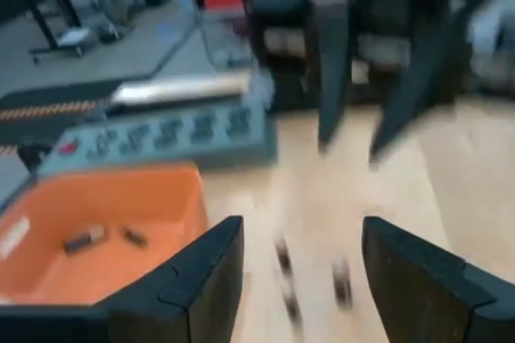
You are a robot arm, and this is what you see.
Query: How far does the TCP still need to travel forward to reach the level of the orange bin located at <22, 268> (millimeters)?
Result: around 218 mm
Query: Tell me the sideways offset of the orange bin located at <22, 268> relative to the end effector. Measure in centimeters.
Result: 26.7 cm to the left
